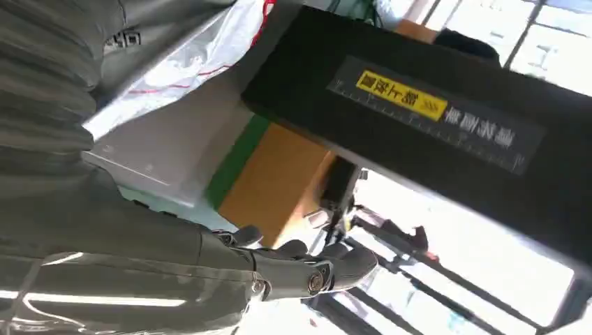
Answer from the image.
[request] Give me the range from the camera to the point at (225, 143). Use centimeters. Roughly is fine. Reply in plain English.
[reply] The range from the camera to the point at (225, 143) is 39 cm.
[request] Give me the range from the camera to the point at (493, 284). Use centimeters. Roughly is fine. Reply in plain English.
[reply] The range from the camera to the point at (493, 284) is 246 cm.
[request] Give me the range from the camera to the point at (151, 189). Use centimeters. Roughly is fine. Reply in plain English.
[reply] The range from the camera to the point at (151, 189) is 32 cm.
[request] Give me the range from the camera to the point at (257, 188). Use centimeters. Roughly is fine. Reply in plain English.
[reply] The range from the camera to the point at (257, 188) is 49 cm.
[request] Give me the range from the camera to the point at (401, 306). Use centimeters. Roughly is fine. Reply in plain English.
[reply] The range from the camera to the point at (401, 306) is 268 cm.
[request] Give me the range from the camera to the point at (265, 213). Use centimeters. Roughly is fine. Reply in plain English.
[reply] The range from the camera to the point at (265, 213) is 48 cm.
